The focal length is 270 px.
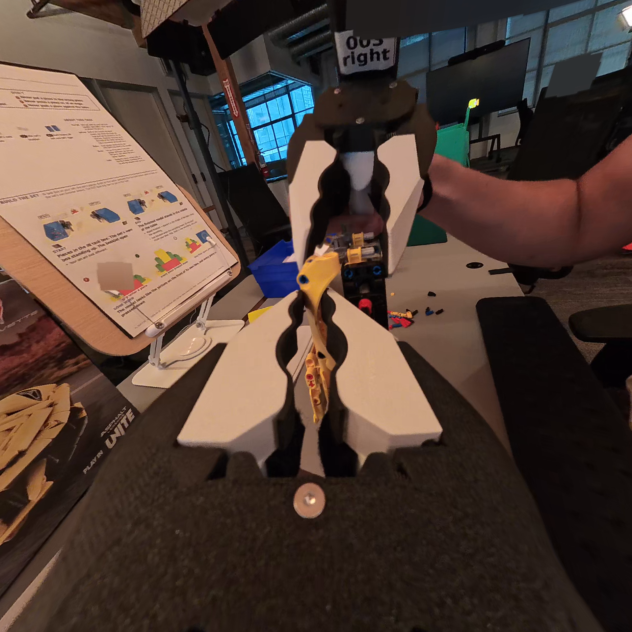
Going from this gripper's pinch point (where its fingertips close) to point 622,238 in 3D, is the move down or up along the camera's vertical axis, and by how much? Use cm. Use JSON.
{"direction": "up", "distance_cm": 7.5}

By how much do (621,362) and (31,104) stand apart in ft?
3.46

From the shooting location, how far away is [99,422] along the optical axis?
0.38 metres

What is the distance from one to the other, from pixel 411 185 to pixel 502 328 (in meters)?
0.35

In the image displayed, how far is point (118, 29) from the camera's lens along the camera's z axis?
3.60 meters

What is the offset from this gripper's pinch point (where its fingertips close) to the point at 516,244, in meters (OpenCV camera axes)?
(0.245, -0.073, 0.171)

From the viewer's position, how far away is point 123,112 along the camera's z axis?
12.049 feet

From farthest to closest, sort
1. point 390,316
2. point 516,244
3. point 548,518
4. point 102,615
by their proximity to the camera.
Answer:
1. point 390,316
2. point 516,244
3. point 548,518
4. point 102,615

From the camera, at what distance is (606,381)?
0.51 meters

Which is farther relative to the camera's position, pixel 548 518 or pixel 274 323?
pixel 548 518

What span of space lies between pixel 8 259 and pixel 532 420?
0.64 meters

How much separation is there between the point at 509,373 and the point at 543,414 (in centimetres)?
6.4

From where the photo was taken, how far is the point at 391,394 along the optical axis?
7.6 cm

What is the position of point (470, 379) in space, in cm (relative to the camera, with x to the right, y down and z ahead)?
(21.1, 8.6, 36.3)

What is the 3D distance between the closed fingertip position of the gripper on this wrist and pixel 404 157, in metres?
0.10

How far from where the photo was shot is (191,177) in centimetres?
469.3

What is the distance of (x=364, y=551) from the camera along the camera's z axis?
0.04m

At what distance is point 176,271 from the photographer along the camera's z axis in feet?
1.60

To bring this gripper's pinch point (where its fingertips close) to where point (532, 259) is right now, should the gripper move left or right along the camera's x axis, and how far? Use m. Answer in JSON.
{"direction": "right", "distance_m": 0.278}

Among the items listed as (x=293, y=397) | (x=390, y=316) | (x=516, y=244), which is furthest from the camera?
(x=390, y=316)

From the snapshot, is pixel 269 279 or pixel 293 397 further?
pixel 269 279

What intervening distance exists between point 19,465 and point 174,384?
0.39 metres

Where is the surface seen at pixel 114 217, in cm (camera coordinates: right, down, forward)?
(-33.4, -16.4, 43.9)

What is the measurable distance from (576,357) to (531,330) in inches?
2.58

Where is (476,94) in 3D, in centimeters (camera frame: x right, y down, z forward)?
(284.6, -392.4, 469.3)

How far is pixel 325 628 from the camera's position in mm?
37

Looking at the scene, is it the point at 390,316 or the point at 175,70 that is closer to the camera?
the point at 390,316
